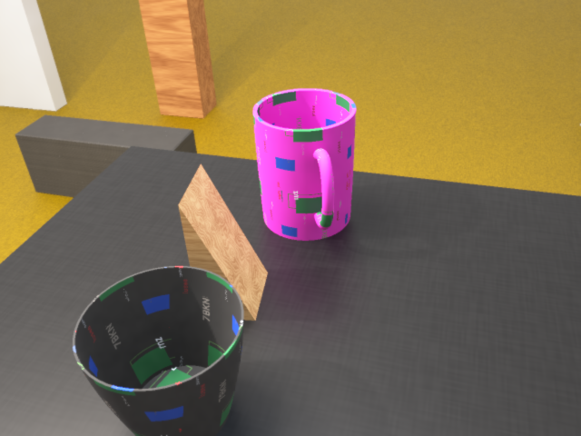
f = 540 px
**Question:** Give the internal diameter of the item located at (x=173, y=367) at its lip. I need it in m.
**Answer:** 0.09

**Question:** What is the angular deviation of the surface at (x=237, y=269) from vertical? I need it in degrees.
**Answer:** 23

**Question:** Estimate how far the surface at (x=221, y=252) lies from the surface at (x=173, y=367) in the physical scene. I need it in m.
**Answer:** 0.09

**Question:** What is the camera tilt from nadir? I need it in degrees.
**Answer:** 55

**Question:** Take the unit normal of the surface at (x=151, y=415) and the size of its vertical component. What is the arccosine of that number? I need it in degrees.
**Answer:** 80

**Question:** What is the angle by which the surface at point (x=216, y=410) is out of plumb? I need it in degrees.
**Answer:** 13

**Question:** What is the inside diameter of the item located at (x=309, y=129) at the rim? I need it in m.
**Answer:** 0.08

